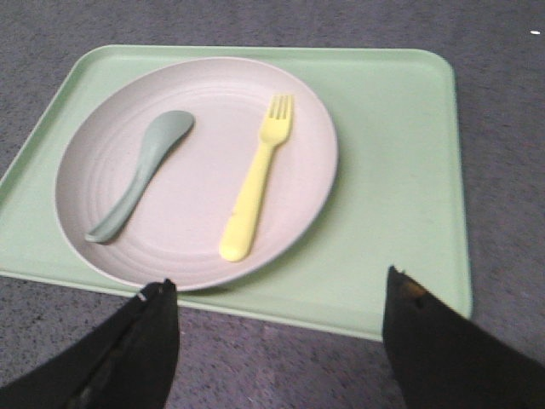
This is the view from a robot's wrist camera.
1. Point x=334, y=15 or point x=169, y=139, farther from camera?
Point x=334, y=15, it's more distant.
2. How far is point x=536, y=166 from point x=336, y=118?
Approximately 15.7 centimeters.
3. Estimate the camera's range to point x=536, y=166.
Close to 31.7 centimeters.
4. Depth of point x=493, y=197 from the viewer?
30.8 centimeters.
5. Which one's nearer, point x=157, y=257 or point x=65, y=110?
Point x=157, y=257 is closer to the camera.
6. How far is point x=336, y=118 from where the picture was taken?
About 36.9 centimeters.
